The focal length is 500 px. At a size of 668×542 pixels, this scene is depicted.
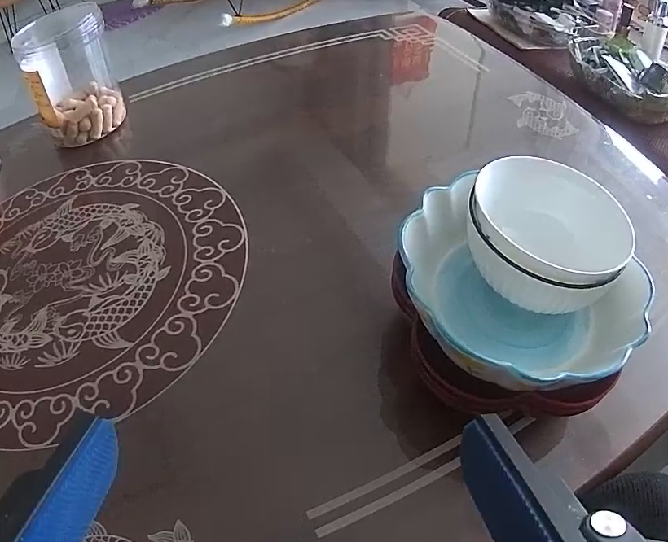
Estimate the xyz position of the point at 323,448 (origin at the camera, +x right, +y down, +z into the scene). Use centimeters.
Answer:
(-0.6, 11.8, 31.8)

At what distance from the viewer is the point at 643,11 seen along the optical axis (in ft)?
2.887

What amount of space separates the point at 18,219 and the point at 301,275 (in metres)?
0.325

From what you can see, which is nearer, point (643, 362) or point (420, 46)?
point (643, 362)

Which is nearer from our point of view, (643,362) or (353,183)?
(643,362)

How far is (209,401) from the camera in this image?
339 millimetres

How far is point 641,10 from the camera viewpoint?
883 millimetres

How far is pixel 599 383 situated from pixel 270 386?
0.224 m

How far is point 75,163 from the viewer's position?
525mm

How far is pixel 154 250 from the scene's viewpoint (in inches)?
17.07

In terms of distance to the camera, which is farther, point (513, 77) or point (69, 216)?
point (513, 77)

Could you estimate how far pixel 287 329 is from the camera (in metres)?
0.379

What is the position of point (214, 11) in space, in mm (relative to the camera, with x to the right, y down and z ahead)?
(-503, -1156, 1965)

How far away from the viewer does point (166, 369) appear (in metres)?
0.355

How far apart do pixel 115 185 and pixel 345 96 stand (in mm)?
295

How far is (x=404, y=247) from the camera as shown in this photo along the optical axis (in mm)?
306

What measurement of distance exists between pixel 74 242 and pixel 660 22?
3.441ft

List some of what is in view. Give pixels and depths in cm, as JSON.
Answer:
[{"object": "brown table", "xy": [279, 232], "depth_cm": 44.6}, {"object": "white ribbed bowl", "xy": [551, 232], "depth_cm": 32.2}, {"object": "scalloped pale blue bowl", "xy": [516, 334], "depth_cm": 31.7}]
